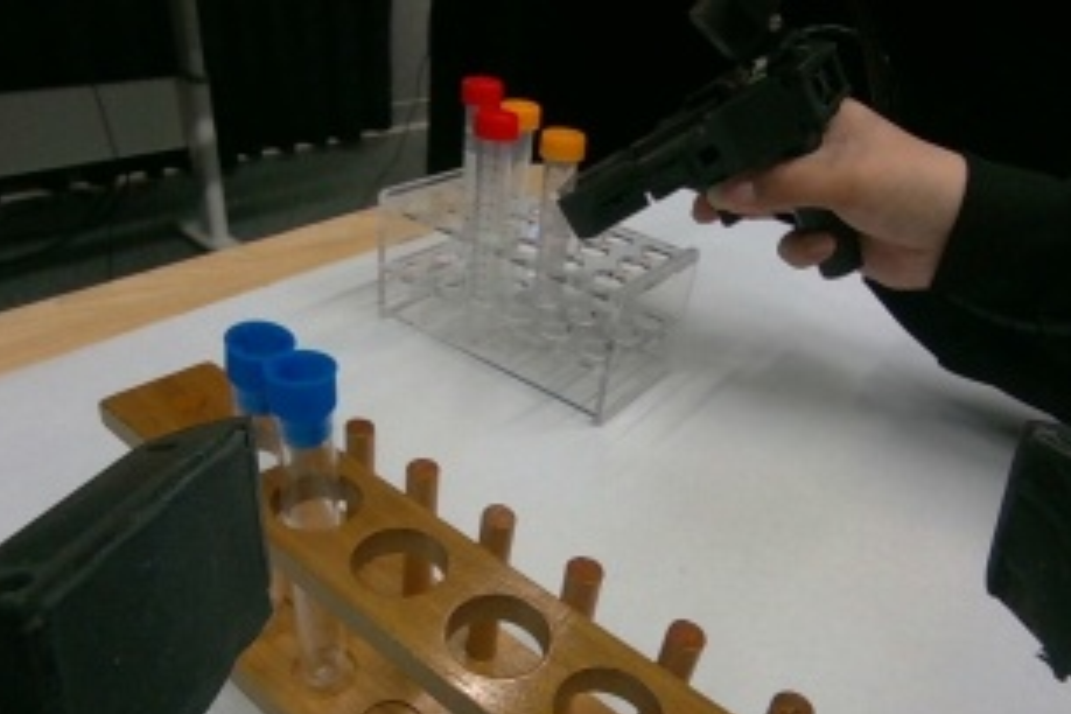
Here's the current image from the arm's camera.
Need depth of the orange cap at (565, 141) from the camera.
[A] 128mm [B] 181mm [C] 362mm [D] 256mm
C

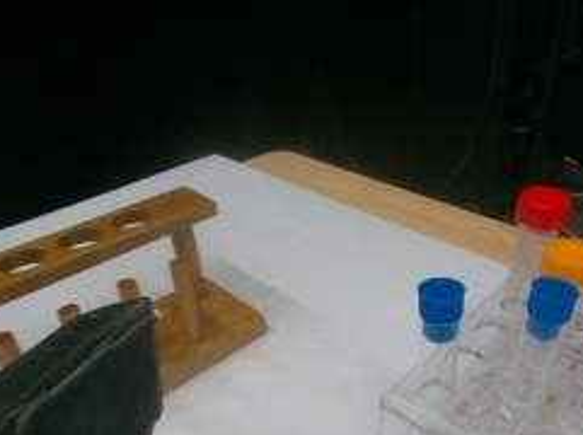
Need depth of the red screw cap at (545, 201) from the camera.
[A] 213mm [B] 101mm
A

